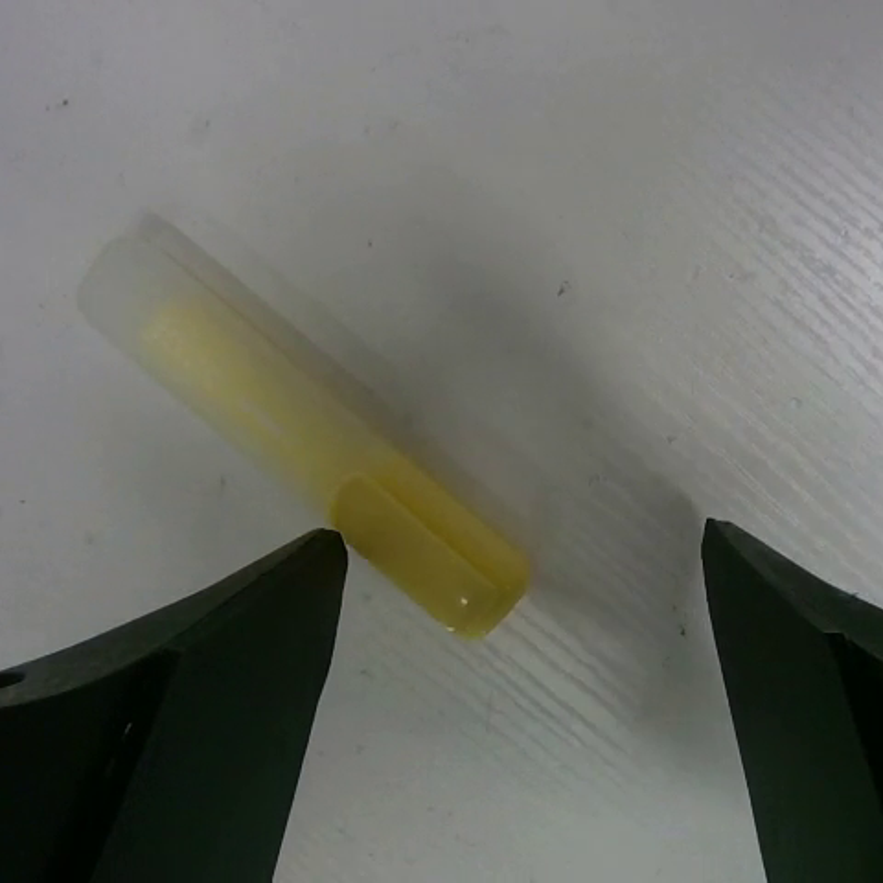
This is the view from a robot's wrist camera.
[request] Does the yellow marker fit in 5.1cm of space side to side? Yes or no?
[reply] Yes.
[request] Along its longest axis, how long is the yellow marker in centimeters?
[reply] 12.3cm.
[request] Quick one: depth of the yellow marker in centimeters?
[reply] 16.4cm.
